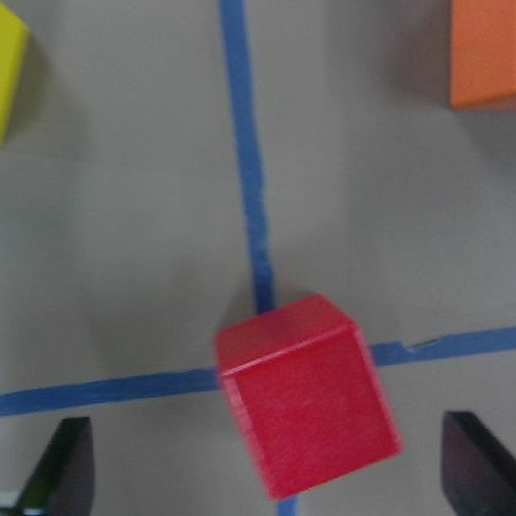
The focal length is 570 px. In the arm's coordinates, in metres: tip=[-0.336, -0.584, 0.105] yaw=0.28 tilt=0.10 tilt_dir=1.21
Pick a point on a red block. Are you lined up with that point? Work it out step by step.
Red block: pixel (301, 385)
Going straight down, the gripper lands at: (248, 383)
Error right in the image ≈ 0.019 m
Error up in the image ≈ -0.002 m
Image right, in the arm's axes = (cos(yaw), sin(yaw)) = (cos(0.28), sin(0.28)) = (0.961, 0.276)
Image up, in the arm's axes = (-sin(yaw), cos(yaw)) = (-0.276, 0.961)
Move = error right × image right + error up × image up = 0.019 × (0.961, 0.276) + (-0.002) × (-0.276, 0.961) = (0.019, 0.003) m
Target = tip + move = (-0.336, -0.584) + (0.019, 0.003) = (-0.317, -0.581) m
Distance to move = √(0.019² + 0.003²) = 0.019 m
Lined up (within 0.02 m)? 0.019 < 0.02, so yes
